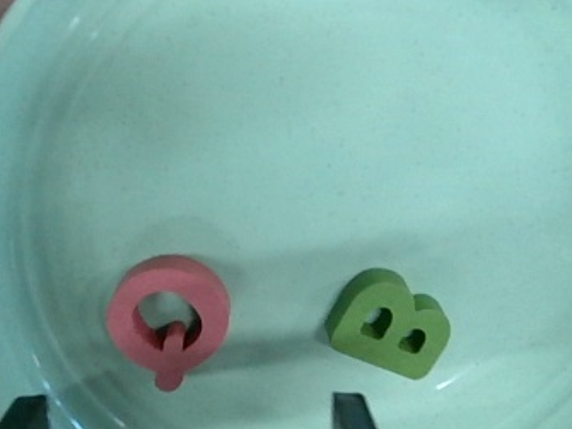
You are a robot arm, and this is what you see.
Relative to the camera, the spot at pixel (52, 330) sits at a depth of 7 inches.
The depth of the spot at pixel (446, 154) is 7 inches.
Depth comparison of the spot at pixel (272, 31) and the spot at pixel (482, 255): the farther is the spot at pixel (482, 255).
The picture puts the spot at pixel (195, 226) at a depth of 7 inches.
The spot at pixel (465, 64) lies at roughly 7 inches from the camera.
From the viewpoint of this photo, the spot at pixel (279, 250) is 7 inches away.
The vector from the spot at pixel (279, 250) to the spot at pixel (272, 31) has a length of 2 inches.
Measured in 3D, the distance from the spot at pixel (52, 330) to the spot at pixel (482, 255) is 5 inches.
